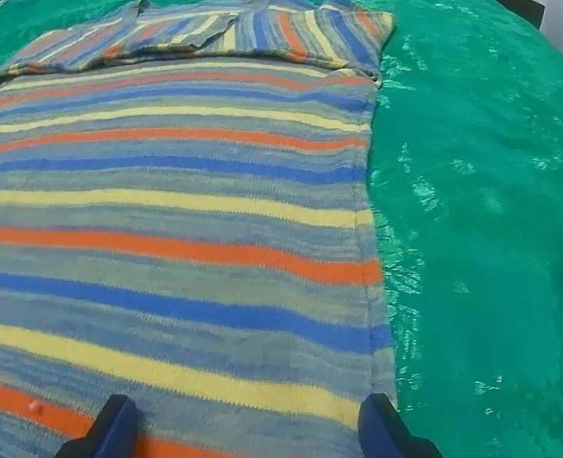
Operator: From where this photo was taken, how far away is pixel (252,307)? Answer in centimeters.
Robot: 14 cm.
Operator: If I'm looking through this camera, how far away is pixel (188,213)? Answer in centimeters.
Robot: 18 cm.
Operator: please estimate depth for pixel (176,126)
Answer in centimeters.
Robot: 23 cm.
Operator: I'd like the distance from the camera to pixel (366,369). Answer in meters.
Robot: 0.13 m.
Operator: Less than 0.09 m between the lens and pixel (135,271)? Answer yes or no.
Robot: No.
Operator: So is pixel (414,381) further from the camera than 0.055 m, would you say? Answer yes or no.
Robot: Yes.
